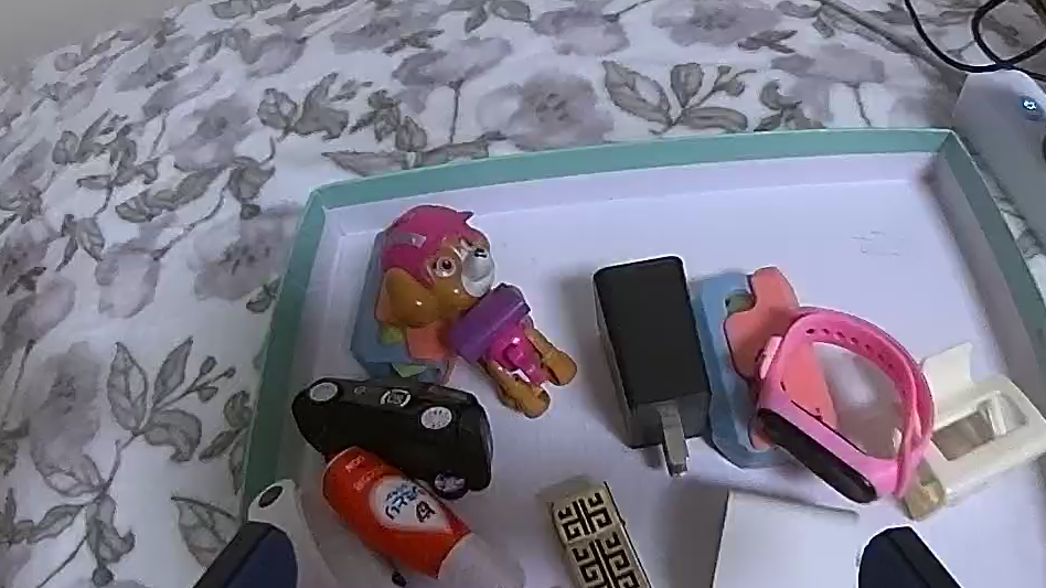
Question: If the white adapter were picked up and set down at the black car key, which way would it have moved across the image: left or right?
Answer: Left.

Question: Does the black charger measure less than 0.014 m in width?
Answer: No.

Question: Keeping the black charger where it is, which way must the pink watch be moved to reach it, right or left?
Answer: Left.

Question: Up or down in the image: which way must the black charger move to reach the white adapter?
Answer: Down.

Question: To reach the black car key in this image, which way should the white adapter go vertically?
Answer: Up.

